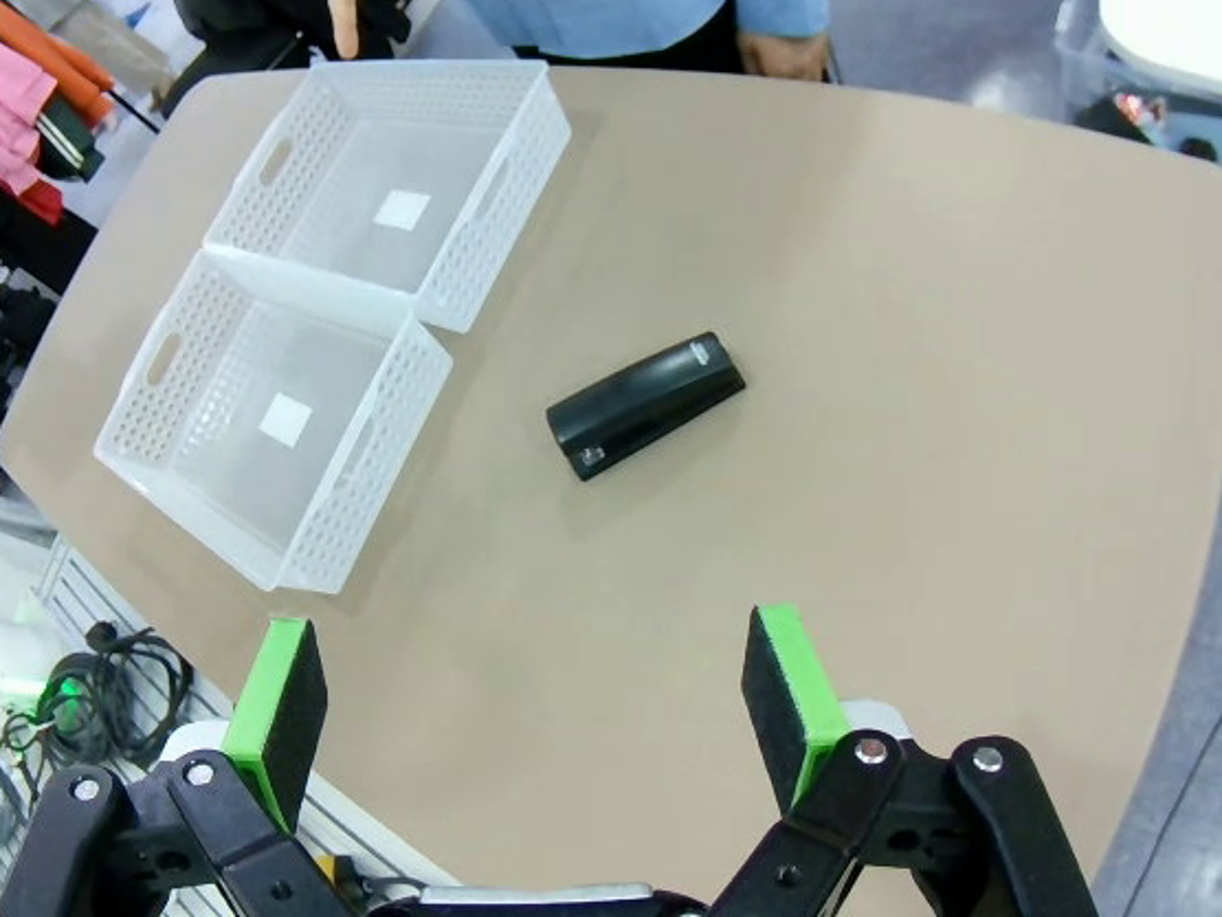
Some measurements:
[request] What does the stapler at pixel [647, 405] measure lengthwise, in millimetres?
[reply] 110
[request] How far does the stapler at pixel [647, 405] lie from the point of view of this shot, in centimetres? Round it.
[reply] 46
